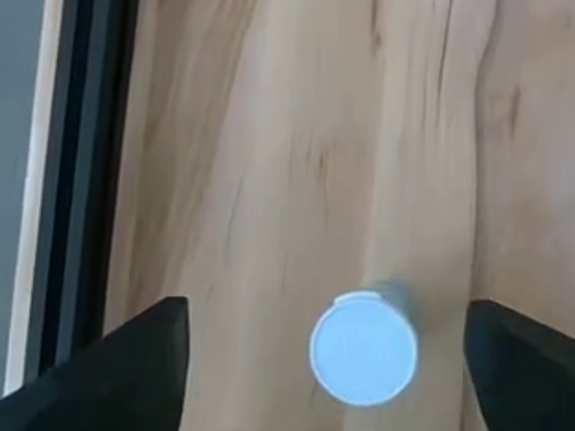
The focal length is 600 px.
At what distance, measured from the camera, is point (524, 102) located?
186 mm

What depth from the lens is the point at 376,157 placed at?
0.197m

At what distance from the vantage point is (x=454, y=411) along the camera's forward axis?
0.633 ft

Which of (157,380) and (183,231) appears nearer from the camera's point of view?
(157,380)

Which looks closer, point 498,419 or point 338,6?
point 498,419

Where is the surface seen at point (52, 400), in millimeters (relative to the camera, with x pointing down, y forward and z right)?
(21, 67, -27)

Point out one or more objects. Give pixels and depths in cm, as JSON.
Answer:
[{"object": "black frame rail", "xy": [96, 102], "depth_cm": 20.6}, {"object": "small white medicine bottle", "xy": [363, 350], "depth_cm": 14.2}]

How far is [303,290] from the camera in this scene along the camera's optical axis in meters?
0.204

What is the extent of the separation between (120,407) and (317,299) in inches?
5.28

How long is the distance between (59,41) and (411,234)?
13.7 centimetres

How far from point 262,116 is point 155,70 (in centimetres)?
4.4

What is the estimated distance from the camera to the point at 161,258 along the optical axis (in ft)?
0.708

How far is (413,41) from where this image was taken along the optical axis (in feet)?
0.633

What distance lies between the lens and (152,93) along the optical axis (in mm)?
215

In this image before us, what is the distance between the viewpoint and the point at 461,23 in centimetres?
18.9

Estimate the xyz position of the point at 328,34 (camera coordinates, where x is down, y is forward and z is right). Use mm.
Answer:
(-60, 199, 14)

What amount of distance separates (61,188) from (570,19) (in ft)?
0.571

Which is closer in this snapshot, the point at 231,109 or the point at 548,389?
the point at 548,389
